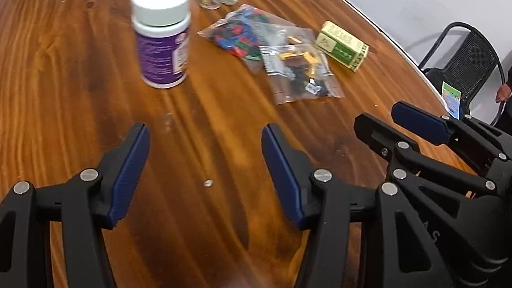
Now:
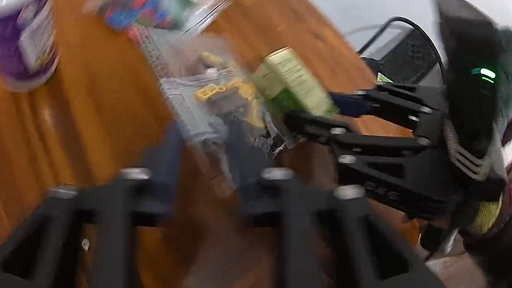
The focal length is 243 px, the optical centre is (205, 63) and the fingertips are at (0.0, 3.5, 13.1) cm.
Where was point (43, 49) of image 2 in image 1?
[183, 61]
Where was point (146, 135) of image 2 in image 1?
[254, 116]
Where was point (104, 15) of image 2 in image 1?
[215, 39]
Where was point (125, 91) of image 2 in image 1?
[236, 88]
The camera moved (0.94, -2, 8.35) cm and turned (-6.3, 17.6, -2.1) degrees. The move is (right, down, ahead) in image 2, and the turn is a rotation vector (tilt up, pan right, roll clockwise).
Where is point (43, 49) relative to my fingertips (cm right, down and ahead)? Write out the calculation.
Match in image 1: (183, 61)
Lens distortion: too large to triangulate
Depth by eye: about 11.3 cm
Right of the camera: about -9.1 cm
Down from the camera: about -0.8 cm
Offset = (right, down, depth) - fingertips = (-9.1, -0.8, 11.3) - (0.0, 3.5, 13.1) = (-9.1, -4.3, -1.8) cm
Between the fingers? no
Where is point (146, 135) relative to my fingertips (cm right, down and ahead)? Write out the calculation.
Match in image 1: (254, 116)
Lens distortion: small
With the camera's turn undone = (254, 116) rotated by (6.3, -17.6, 2.1) degrees = (177, 88)
Shift in y = 88 - 135 = -47 px
Pixels from centre = 88 - 63 = 25 px
Depth = (focal length * move down - pixels from centre * move ahead) / shift = (243 * (-2) - 25 * 8.35) / (-47) = (-486 - 208.75) / (-47) = -694.75 / (-47) = 14.8 cm
Right of the camera: about -3.8 cm
Down from the camera: about 4.6 cm
Offset = (right, down, depth) - fingertips = (-3.8, 4.6, 14.8) - (0.0, 3.5, 13.1) = (-3.8, 1.1, 1.7) cm
Between the fingers? maybe
